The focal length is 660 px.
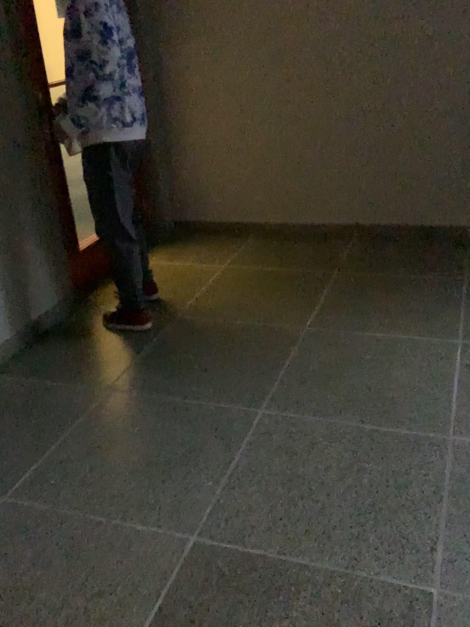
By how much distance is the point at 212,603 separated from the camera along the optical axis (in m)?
1.69

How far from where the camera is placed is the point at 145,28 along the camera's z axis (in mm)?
4114

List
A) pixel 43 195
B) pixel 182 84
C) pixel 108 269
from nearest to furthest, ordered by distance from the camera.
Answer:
1. pixel 43 195
2. pixel 108 269
3. pixel 182 84

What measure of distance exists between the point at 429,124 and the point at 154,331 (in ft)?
6.74

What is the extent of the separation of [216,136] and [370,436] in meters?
2.66

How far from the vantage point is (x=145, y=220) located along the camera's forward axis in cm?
401

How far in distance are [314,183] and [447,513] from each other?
2.73 m

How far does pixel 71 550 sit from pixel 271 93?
10.2 feet

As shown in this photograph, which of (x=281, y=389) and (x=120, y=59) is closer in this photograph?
(x=281, y=389)

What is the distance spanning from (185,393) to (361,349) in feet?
2.63

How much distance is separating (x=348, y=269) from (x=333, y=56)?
49.8 inches

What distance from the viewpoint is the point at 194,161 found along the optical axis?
448 cm

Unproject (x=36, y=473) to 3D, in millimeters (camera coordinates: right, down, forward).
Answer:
(-678, 547, 2233)

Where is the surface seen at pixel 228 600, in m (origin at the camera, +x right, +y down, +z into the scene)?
(-0.02, 0.74, 1.70)

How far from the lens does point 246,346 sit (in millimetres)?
2988

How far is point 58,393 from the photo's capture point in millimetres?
2728

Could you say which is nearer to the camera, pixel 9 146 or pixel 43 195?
pixel 9 146

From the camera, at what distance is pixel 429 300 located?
130 inches

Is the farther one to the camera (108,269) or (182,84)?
(182,84)

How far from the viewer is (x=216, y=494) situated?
6.82 ft

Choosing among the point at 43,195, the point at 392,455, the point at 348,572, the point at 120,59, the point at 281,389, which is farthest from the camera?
the point at 43,195

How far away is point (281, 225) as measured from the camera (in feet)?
14.6

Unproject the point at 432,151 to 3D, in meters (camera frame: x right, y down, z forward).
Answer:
(1.17, -0.96, 3.96)
